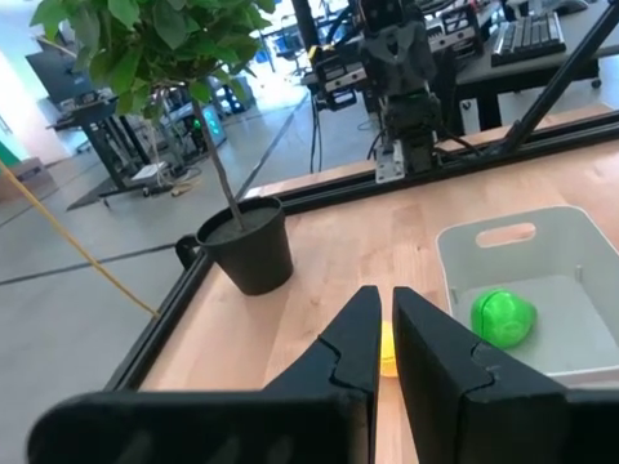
<question>Need depth of the point at column 164, row 208 from the camera.</question>
<answer>397.5 cm</answer>
<question>what is distance of the point at column 494, row 75 to the camera</question>
<answer>91.2 cm</answer>
<question>distance camera the point at column 435, row 259</question>
<answer>51.1 cm</answer>
